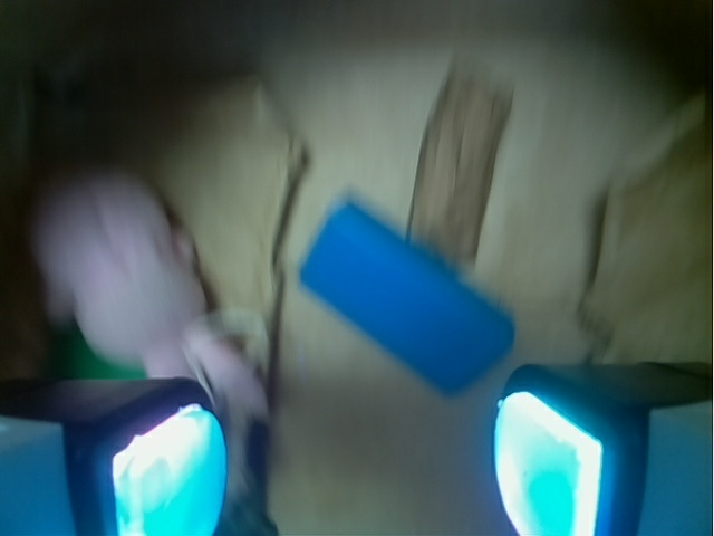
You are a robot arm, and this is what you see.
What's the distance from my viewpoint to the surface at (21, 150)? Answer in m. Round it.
Approximately 0.12 meters.
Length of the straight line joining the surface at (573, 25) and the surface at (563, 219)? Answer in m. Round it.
I get 0.06 meters.
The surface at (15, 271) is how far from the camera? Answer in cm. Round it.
I'd say 12 centimeters.
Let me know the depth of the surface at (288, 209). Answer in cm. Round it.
It's roughly 13 centimeters from the lens.
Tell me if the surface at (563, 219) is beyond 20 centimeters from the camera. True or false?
False.
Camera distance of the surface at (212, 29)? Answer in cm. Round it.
It's roughly 12 centimeters from the lens.
